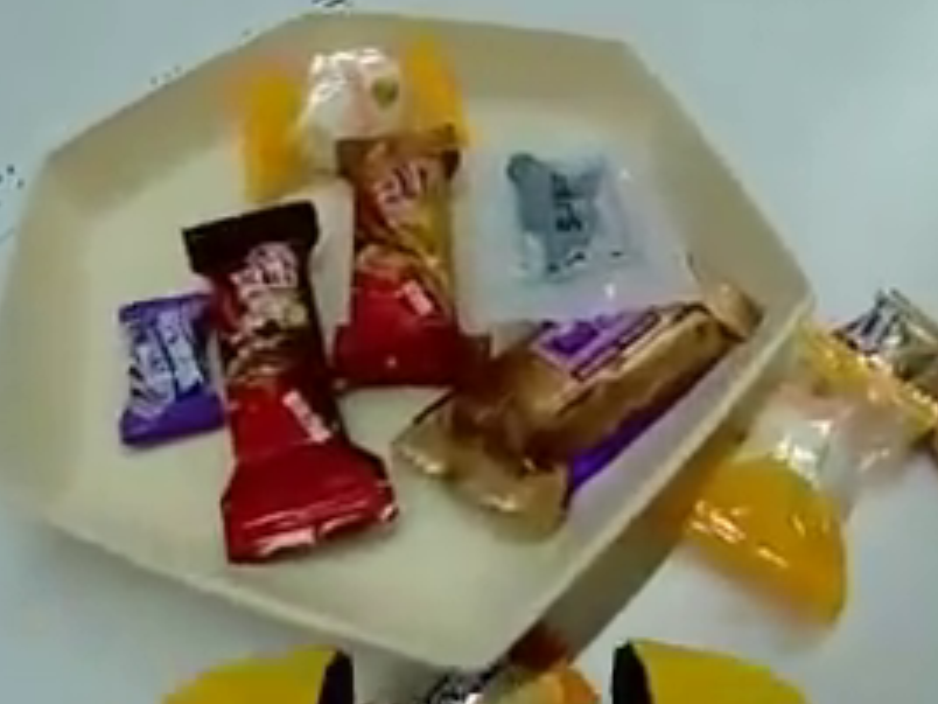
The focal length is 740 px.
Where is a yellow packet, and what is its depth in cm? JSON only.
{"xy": [348, 92], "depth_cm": 21.8}
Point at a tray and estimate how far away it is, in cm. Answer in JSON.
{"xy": [435, 590], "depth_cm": 14.7}
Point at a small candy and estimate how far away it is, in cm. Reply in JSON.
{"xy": [302, 488], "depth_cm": 15.0}
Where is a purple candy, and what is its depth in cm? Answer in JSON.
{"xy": [169, 330], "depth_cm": 17.8}
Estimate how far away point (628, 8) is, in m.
0.31
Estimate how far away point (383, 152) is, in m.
0.21
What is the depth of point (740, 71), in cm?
27.5
